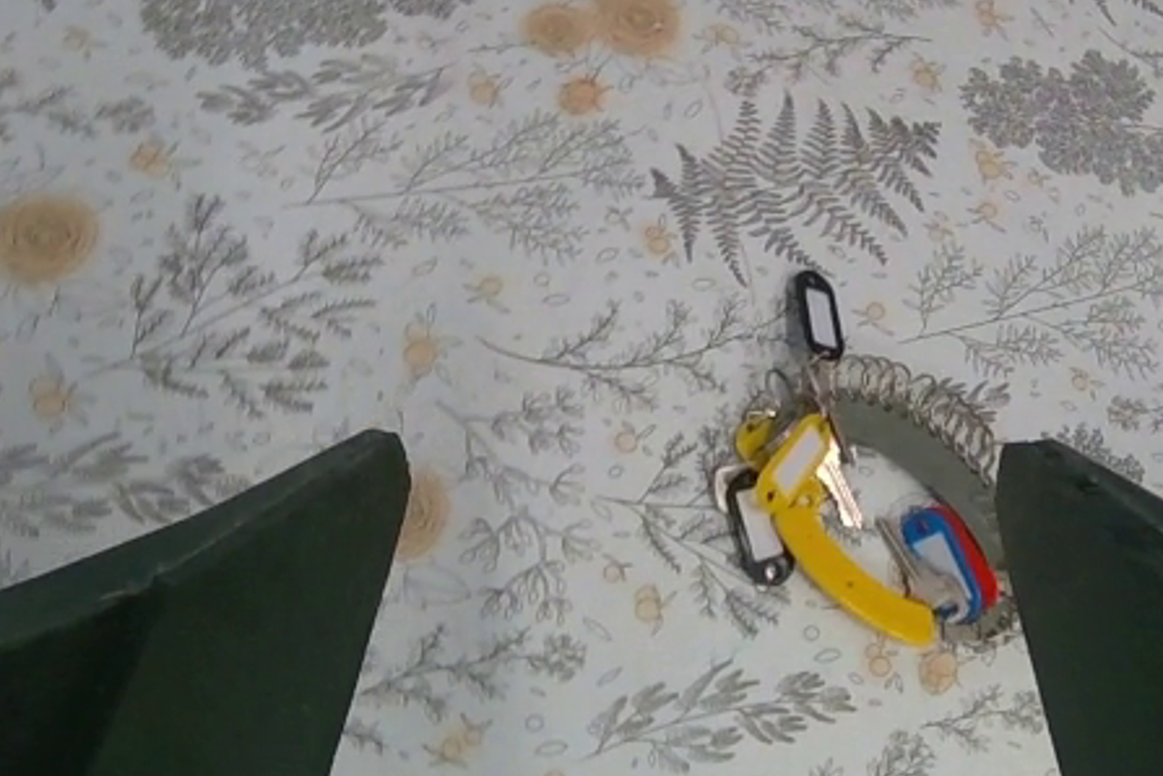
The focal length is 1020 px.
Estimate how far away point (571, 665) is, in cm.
39.3
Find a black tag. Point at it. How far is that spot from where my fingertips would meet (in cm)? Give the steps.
Where the fingertips would meet: pixel (696, 458), depth ≈ 14.9 cm
Black tag: pixel (815, 313), depth ≈ 45.7 cm
Forward = object depth − fingertip depth = 45.7 − 14.9 = 30.8 cm
Right of the fingertips ≈ 4.6 cm
Down from the fingertips ≈ -2.7 cm
Total distance = √(forward² + right² + down²) = √(30.8² + 4.6² + (-2.7)²) = 31.3 cm
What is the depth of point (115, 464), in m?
0.380
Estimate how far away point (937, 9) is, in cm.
54.9
